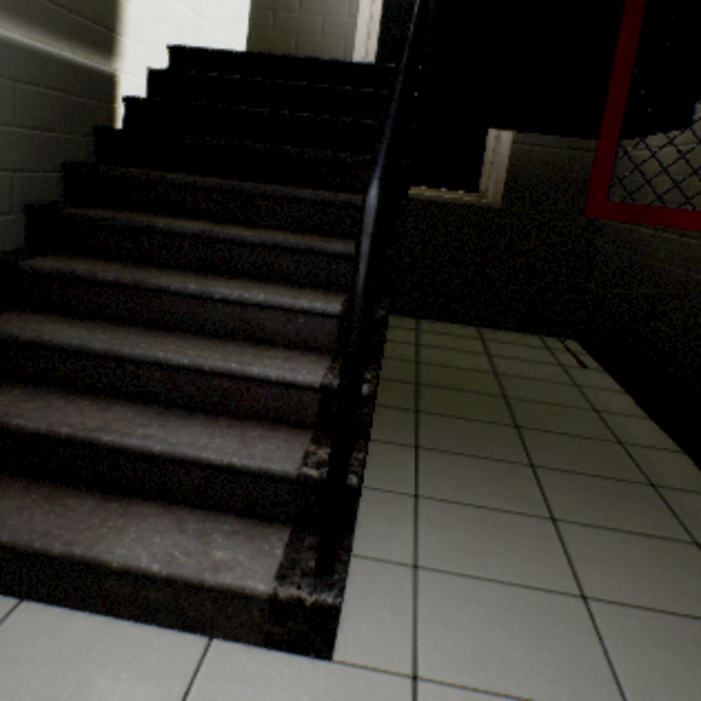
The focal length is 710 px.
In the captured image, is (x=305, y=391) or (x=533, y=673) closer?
(x=533, y=673)

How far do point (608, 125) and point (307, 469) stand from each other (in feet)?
5.86

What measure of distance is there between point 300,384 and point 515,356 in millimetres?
3263

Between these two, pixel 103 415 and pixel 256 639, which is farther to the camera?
pixel 103 415

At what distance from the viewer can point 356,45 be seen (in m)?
5.59

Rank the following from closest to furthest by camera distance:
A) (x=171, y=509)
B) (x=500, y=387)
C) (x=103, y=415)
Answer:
(x=171, y=509)
(x=103, y=415)
(x=500, y=387)

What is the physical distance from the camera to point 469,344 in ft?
17.5

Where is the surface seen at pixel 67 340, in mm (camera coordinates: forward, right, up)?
(2234, -919, 36)

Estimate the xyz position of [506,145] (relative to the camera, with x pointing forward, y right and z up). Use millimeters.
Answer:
(5673, 1219, 1643)

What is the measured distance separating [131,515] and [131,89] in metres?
2.54

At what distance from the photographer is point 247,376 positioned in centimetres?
220

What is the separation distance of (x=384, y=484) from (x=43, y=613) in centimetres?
136

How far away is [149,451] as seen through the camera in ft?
6.43

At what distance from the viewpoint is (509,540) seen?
2474 millimetres

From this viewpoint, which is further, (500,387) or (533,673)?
(500,387)

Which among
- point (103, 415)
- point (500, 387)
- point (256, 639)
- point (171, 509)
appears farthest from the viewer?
point (500, 387)

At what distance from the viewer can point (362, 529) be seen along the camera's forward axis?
240 centimetres

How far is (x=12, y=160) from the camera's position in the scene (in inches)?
103

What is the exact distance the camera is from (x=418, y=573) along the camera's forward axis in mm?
2185

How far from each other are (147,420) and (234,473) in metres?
0.35

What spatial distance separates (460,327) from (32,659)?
472cm

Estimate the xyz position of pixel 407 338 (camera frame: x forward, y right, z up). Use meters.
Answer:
(5.29, 0.40, 0.10)

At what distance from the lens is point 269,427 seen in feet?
7.26
